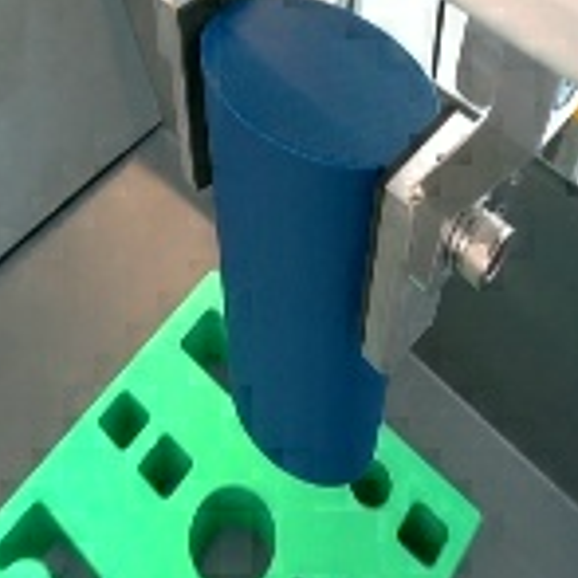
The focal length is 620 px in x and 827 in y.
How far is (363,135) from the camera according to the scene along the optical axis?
128 millimetres

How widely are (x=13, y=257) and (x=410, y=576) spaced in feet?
1.25

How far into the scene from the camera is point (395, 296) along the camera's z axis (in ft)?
0.42

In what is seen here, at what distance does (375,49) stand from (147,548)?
285 millimetres

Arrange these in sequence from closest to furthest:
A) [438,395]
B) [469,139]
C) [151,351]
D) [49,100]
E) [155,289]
[469,139]
[151,351]
[438,395]
[155,289]
[49,100]

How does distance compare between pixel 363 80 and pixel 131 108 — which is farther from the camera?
pixel 131 108

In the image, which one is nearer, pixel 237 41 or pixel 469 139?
pixel 469 139

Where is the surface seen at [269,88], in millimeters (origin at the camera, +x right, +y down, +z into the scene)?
(-4, -32, 133)

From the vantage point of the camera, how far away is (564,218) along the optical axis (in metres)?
0.37

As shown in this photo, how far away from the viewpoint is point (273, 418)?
0.575 feet

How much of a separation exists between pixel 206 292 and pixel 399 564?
0.20 metres

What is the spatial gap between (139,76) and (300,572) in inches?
15.58

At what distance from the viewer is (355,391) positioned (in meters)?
0.17

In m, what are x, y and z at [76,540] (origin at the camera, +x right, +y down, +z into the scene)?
(-0.128, 0.114, 0.358)

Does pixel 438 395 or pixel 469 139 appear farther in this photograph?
pixel 438 395

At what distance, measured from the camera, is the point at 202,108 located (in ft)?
0.51

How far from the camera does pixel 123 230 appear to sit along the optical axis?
54.3cm

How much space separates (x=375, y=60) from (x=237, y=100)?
0.03 meters

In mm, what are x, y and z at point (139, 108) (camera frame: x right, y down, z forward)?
(-143, -129, 593)

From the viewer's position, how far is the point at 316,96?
0.438ft

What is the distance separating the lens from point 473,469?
1.472 feet

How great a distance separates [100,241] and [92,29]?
0.15m

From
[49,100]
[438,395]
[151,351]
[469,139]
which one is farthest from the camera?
[49,100]
